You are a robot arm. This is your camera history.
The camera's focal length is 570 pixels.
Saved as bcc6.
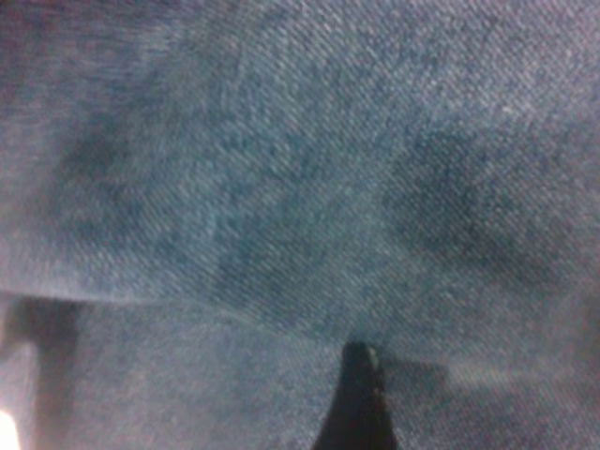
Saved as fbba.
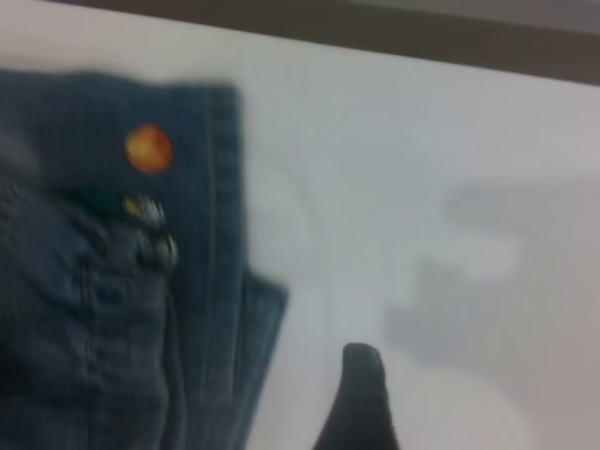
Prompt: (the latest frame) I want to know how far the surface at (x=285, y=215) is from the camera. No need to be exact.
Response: 374 millimeters

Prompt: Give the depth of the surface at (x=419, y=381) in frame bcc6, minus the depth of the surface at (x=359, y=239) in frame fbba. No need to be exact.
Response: -244 millimeters

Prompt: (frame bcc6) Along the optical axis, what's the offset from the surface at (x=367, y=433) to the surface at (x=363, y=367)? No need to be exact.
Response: 22 millimeters

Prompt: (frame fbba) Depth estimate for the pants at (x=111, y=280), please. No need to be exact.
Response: 356 millimeters

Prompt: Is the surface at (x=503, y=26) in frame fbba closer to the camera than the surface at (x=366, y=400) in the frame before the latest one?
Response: nope

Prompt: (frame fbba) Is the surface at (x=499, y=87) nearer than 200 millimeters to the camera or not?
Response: nope

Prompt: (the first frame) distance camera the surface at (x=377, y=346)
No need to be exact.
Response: 123 millimeters

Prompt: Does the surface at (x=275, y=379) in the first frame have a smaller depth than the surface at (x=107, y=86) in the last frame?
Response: yep

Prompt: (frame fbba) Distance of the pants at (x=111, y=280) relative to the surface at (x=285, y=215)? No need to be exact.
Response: 116 millimeters

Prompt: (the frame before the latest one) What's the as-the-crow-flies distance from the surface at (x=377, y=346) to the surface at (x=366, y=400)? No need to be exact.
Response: 25 millimeters

